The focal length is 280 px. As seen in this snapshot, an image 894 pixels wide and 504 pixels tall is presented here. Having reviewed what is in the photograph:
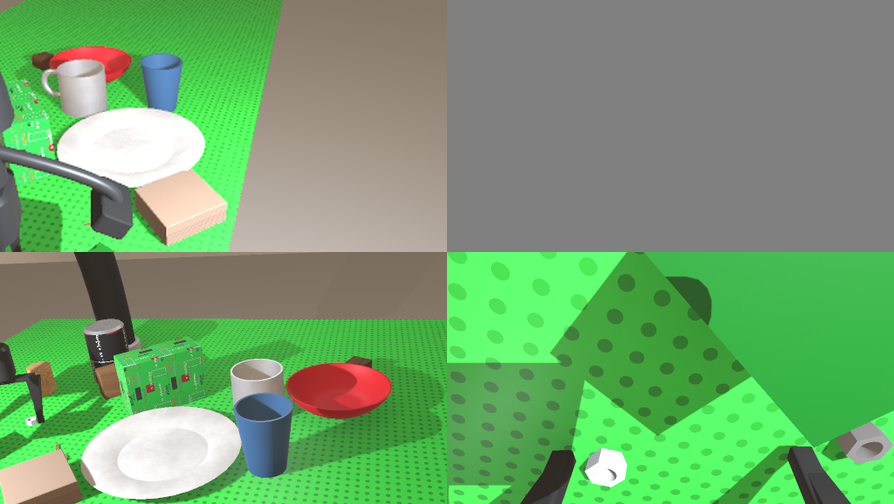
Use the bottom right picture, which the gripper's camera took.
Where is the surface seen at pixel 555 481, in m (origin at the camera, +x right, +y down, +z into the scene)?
(-0.046, 0.041, 0.110)

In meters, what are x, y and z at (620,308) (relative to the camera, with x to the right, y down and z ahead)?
(-0.016, -0.022, 0.089)

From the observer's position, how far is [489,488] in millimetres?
147

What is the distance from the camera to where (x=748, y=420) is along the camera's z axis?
0.12 meters

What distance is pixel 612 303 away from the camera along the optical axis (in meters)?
0.09

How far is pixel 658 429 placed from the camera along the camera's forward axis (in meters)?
0.12

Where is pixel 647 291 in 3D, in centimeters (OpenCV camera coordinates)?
(-0.7, -2.7, 8.6)

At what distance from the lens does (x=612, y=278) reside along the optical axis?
8.4cm

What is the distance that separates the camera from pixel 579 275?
83mm

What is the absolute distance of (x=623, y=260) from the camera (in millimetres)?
81

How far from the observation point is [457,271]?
83mm

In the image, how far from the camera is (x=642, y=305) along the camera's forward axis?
0.291 ft
